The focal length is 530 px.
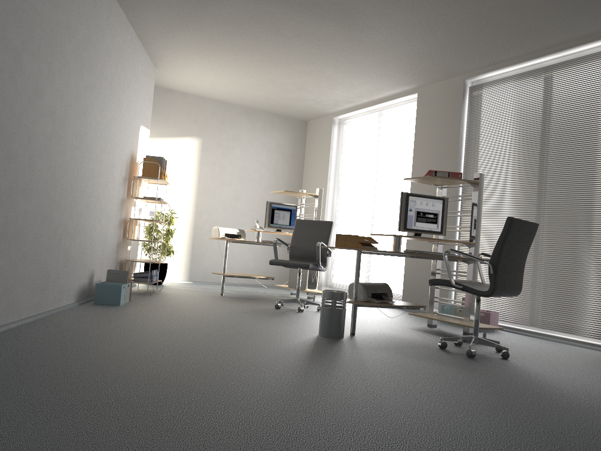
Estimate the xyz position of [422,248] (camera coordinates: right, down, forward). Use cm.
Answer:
(157, 29, 681)

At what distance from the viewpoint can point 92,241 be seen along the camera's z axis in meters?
5.15

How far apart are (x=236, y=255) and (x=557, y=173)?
5165 mm

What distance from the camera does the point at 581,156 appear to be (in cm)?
517

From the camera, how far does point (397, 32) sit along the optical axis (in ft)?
17.8

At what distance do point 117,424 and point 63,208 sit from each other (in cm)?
286

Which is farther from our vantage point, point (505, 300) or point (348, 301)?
point (505, 300)

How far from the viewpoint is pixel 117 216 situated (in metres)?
5.98

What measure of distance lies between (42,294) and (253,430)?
277cm

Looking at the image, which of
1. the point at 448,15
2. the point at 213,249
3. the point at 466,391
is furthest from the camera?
the point at 213,249

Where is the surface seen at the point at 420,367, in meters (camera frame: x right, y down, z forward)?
(0.77, 0.91, 3.38)

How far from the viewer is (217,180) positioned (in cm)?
864

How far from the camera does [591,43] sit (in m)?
5.15

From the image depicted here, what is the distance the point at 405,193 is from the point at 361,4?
1.80 metres

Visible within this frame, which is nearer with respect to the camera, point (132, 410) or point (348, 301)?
point (132, 410)

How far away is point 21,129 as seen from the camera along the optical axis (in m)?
3.46

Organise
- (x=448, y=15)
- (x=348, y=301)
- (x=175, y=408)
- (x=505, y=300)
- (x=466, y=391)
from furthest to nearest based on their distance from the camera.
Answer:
(x=505, y=300) → (x=448, y=15) → (x=348, y=301) → (x=466, y=391) → (x=175, y=408)

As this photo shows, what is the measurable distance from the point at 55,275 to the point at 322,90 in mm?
4706

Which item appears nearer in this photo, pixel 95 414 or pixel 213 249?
pixel 95 414

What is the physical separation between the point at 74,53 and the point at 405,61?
12.0ft

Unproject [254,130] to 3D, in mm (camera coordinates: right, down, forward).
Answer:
(-781, -1611, 8987)

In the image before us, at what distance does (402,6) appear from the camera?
4.85 metres

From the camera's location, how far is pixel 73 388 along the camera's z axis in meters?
2.30
